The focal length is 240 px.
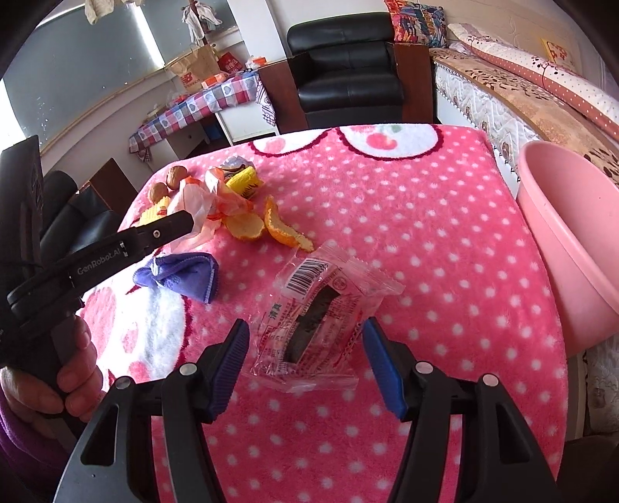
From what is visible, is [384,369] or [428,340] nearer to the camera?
[384,369]

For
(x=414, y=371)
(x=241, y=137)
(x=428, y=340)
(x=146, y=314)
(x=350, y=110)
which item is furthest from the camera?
(x=241, y=137)

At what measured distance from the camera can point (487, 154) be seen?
0.18 meters

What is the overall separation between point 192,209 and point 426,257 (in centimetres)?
17.7

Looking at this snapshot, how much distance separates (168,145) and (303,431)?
2002 millimetres

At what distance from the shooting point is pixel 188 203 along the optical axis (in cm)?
17.0

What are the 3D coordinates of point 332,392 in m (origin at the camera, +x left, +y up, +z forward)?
(-0.013, -0.069, 0.114)

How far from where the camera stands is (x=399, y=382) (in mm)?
69

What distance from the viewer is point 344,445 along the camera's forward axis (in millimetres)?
93

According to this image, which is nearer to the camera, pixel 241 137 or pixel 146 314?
pixel 146 314

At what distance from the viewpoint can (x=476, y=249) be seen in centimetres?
13.5

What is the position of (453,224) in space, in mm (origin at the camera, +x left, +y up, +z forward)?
(-109, 28, 153)

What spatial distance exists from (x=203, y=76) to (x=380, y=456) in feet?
6.68

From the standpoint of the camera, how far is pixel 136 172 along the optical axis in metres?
1.51

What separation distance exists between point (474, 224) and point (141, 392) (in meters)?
0.22

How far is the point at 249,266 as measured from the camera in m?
0.18

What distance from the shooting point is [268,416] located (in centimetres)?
11.2
